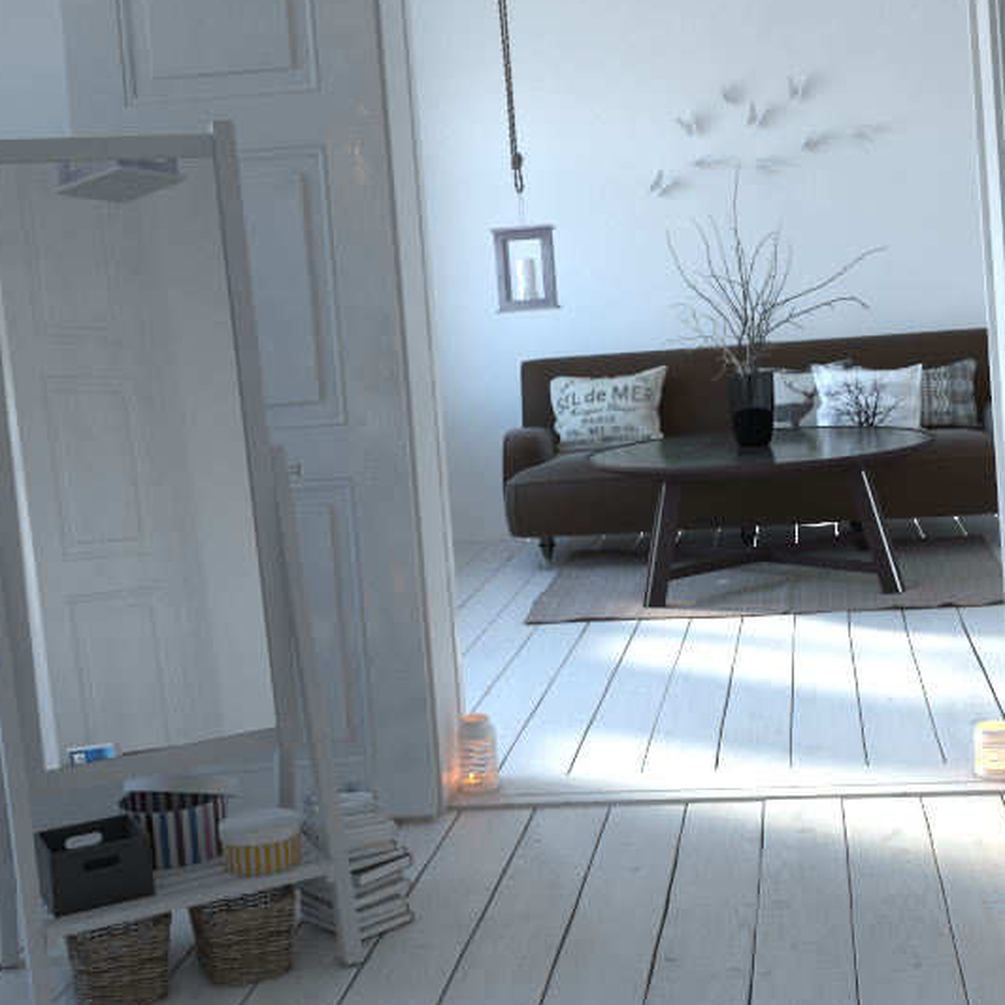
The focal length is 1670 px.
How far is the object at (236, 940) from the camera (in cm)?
296.9
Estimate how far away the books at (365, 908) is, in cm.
310.2
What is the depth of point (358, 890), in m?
3.092
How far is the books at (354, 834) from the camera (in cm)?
308.8
